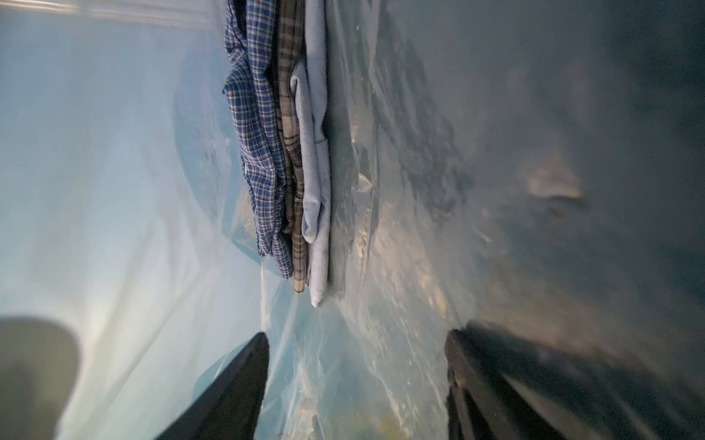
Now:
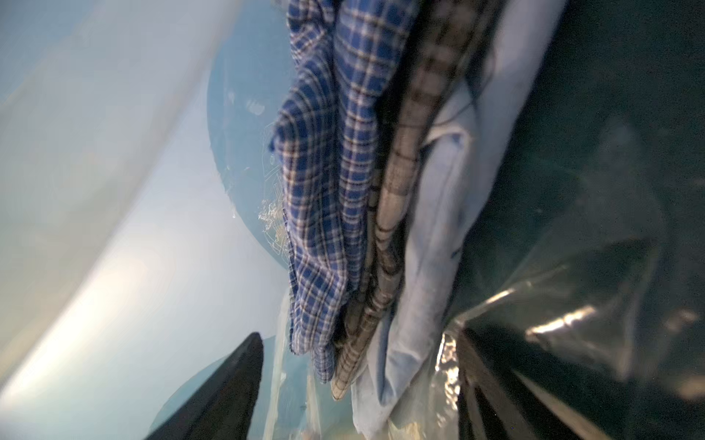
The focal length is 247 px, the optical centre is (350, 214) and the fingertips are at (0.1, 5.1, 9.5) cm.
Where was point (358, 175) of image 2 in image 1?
[266, 108]
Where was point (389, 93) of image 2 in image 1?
[271, 68]
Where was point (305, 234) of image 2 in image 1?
[247, 142]
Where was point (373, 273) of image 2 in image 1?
[291, 171]
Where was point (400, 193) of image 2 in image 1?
[288, 115]
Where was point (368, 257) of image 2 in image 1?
[286, 160]
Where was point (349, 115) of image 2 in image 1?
[255, 80]
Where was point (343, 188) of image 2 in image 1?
[261, 117]
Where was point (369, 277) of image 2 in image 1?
[290, 173]
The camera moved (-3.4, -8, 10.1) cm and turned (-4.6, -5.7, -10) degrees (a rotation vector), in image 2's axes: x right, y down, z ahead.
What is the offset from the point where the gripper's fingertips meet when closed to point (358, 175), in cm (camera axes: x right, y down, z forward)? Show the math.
Match in image 1: (266, 108)
Lens distortion: small, but non-square pixels can throw off triangulation
Depth ≈ 8.4 cm
Right of the camera = (x − centre x) × depth / focal length = (358 − 350) × 8.4 / 247 = 0.3 cm
Down from the camera = (y − centre y) × depth / focal length = (175 − 214) × 8.4 / 247 = -1.3 cm
From the fingertips = (right, down, depth) − fingertips = (0.3, -1.3, 8.4) − (0.1, 5.1, 9.5) = (0.2, -6.4, -1.1) cm
Between the fingers? no
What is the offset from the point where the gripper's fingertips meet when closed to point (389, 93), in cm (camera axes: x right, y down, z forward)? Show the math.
Match in image 1: (271, 68)
Lens distortion: small
With the camera's turn undone = (271, 68) rotated by (4.6, 5.7, 10) degrees = (323, 34)
Disparity in x = 323 − 389 = -66 px
Pixels from centre = 323 − 350 = -27 px
Depth = (focal length × move right − pixels from centre × move ahead) / disparity = (247 × (-3.4) − (-27) × 10.1) / (-66) = (-839.8 − (-272.7)) / (-66) = -567.1 / (-66) = 8.6 cm
Right of the camera ≈ 1.4 cm
Down from the camera ≈ -3.9 cm
From the fingertips = (right, down, depth) − fingertips = (1.4, -3.9, 8.6) − (0.1, 5.1, 9.5) = (1.3, -9.0, -0.9) cm
Between the fingers? no
